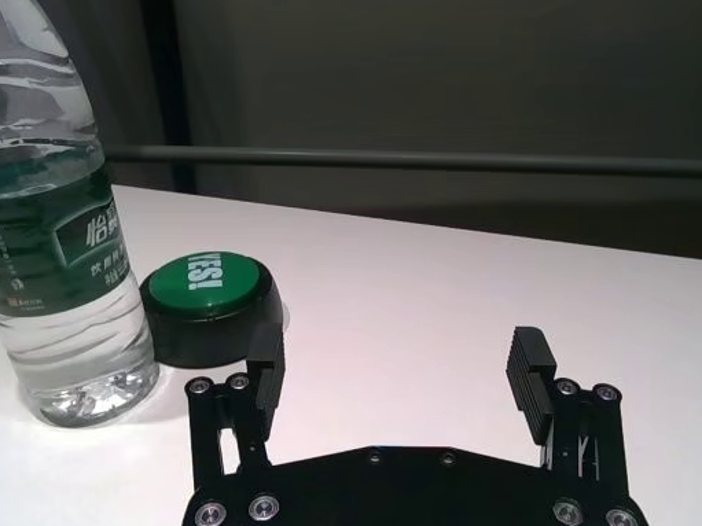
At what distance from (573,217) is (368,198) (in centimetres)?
33.9

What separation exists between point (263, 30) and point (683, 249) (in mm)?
743

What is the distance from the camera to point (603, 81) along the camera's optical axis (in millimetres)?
762

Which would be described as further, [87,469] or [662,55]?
[662,55]

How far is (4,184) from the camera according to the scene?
0.204 metres

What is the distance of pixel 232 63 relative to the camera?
882mm

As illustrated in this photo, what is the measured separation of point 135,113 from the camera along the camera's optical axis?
3.151 feet

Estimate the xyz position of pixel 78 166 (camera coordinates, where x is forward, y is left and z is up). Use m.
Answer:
(0.216, 0.108, 0.038)

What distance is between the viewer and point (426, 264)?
0.412 meters

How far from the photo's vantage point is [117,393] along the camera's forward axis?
26.7cm

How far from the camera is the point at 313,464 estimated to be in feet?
0.364

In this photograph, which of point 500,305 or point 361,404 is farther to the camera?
point 500,305

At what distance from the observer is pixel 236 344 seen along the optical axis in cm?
30.1

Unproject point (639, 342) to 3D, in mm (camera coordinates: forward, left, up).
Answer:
(326, -177, -49)

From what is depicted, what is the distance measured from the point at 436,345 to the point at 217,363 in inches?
5.06

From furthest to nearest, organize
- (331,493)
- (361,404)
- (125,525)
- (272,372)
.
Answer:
(361,404), (125,525), (272,372), (331,493)

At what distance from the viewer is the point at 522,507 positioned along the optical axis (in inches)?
3.97

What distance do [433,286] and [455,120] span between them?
1.720 ft

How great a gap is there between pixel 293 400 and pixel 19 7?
0.207m

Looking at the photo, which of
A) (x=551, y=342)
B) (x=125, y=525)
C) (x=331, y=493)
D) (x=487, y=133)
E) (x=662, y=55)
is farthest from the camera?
(x=487, y=133)

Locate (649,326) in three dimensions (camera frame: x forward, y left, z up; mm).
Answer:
(341, -191, -41)

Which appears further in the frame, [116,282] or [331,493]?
[116,282]

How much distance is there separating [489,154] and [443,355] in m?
0.503
